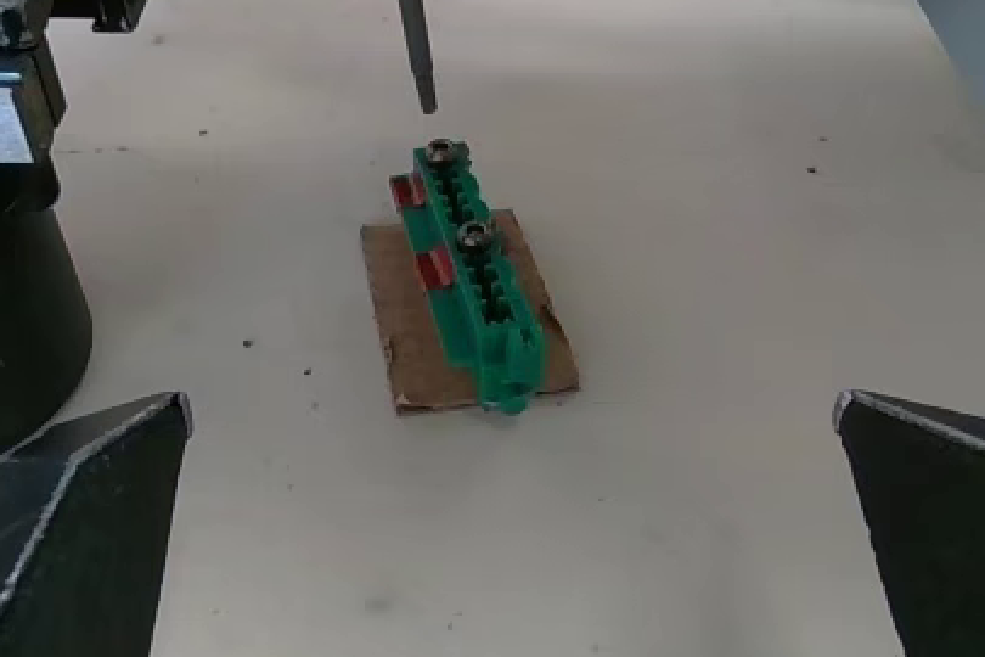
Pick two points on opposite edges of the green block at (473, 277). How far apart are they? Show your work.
True size ≈ 1.3 cm
Edge pixels: (430, 295), (509, 263)
Apparent size = √((509 − 430)² + (295 − 263)²) = 85 px
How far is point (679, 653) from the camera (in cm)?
11.7
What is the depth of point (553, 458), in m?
0.136
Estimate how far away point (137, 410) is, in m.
0.086
